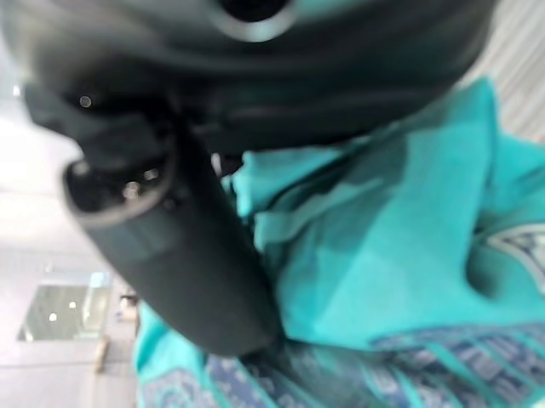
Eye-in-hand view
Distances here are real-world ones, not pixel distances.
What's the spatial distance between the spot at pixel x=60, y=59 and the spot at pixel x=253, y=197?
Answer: 0.067 meters
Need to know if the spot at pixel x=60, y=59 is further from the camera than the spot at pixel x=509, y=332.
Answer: No
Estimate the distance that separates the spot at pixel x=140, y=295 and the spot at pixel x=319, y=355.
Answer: 0.058 meters
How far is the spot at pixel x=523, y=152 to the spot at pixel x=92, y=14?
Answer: 0.126 meters
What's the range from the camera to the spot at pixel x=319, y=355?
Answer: 0.085 meters
